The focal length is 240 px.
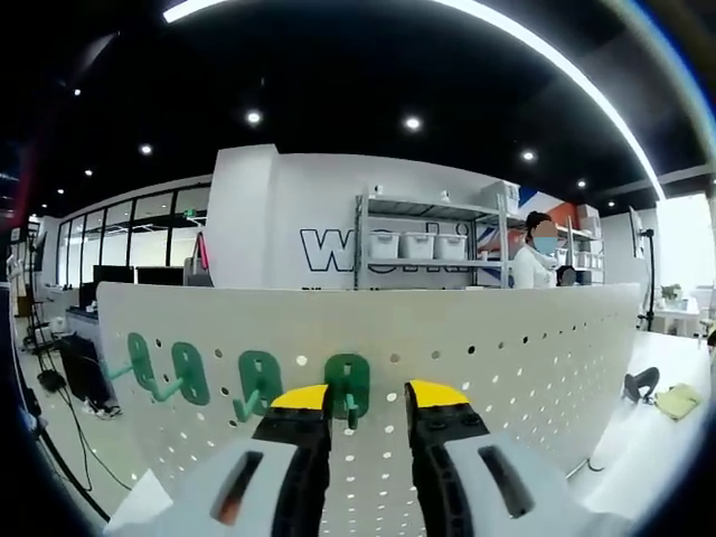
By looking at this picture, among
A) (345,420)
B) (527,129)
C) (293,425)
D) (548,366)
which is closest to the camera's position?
(293,425)

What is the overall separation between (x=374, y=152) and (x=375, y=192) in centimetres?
97.7

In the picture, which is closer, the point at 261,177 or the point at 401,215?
the point at 261,177

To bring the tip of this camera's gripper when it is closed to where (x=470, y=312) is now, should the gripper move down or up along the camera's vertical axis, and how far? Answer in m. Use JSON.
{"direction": "up", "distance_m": 0.026}

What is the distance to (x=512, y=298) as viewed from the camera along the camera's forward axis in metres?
0.138

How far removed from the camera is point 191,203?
2681 mm

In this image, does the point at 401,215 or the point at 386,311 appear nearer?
the point at 386,311

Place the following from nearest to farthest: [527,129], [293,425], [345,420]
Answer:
1. [293,425]
2. [345,420]
3. [527,129]

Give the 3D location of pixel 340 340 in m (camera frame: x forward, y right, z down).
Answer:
(0.123, -0.013, 0.036)

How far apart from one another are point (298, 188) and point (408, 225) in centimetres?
134.1

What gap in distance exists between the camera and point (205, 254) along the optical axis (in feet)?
6.528

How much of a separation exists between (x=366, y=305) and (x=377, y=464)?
11.8cm

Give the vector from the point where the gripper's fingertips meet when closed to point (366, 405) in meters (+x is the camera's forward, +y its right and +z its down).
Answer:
(0.000, 0.004, 0.028)

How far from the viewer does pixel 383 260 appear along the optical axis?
79.98 inches

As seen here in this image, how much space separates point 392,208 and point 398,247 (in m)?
0.437

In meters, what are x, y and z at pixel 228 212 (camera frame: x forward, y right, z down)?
(2.105, -1.406, -0.638)

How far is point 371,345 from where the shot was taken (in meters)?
0.125

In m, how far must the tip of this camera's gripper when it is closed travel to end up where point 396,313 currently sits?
0.035

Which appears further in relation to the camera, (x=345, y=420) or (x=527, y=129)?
(x=527, y=129)

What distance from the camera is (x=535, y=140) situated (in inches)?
83.59

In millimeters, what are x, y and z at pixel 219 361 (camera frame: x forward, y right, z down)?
(114, -85, 52)

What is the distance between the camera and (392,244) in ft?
6.755

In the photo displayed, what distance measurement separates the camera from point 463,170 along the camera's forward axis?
2.831 m

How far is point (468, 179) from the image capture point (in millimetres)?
2796

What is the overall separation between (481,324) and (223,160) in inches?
113.38

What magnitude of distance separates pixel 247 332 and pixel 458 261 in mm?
2145

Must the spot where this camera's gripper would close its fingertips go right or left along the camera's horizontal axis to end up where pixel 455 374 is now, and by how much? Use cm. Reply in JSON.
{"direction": "right", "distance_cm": 6.1}
